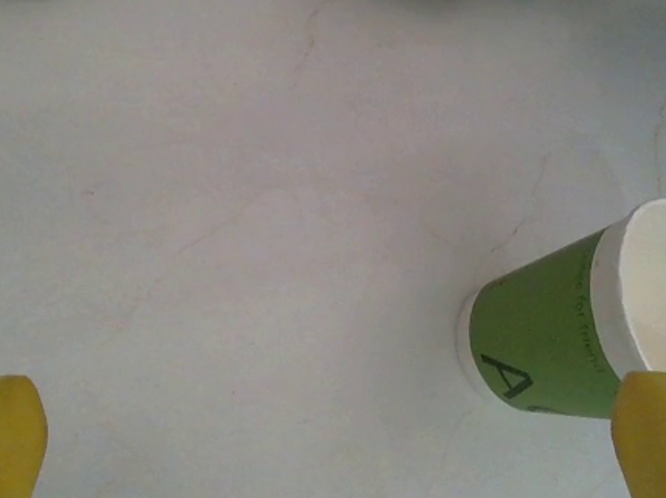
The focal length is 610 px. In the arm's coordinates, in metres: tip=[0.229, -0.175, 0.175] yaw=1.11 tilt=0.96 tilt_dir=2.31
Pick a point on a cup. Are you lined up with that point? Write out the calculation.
Cup: pixel (660, 292)
Where the gripper would land if it went straight down: (131, 434)
Gap right in the image ≈ 0.198 m
Gap up in the image ≈ 0.054 m
Image right, in the arm's axes = (cos(yaw), sin(yaw)) = (cos(1.11), sin(1.11)) = (0.445, 0.896)
Image up, in the arm's axes = (-sin(yaw), cos(yaw)) = (-0.896, 0.445)
Move = gap right × image right + gap up × image up = 0.198 × (0.445, 0.896) + 0.054 × (-0.896, 0.445) = (0.040, 0.201) m
Target = tip + move = (0.229, -0.175) + (0.040, 0.201) = (0.269, 0.026) m
Length of the move = √(0.040² + 0.201²) = 0.205 m
Lined up (within 0.02 m)? 0.205 ≥ 0.02, so no
